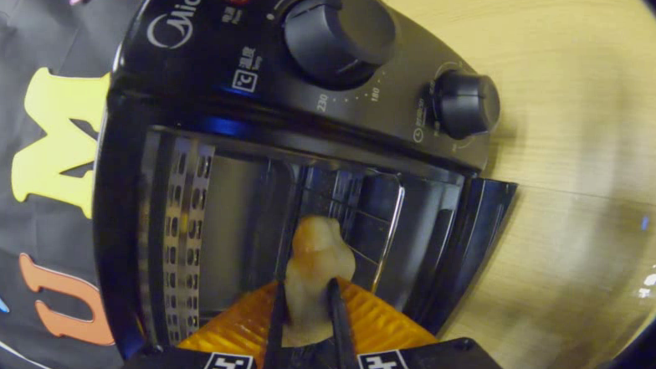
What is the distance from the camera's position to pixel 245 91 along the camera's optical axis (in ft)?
0.227

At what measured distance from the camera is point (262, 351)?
0.075 metres

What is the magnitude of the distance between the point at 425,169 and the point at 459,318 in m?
0.167

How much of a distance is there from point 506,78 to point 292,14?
0.532 ft

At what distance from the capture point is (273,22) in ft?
0.221

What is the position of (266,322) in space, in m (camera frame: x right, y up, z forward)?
(-0.024, -0.066, 0.097)

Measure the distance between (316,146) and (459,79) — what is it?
8.2 cm

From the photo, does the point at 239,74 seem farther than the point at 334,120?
No

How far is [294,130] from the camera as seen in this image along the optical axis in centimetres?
8.7

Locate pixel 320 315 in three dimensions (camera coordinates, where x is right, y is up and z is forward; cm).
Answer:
(-0.3, -7.6, 12.3)

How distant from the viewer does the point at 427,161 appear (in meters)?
0.129

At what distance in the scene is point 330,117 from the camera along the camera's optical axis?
8.7 centimetres

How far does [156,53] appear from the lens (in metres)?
0.052

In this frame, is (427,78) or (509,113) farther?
(509,113)

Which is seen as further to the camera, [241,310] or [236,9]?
[241,310]

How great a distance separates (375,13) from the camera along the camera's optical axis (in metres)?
0.070
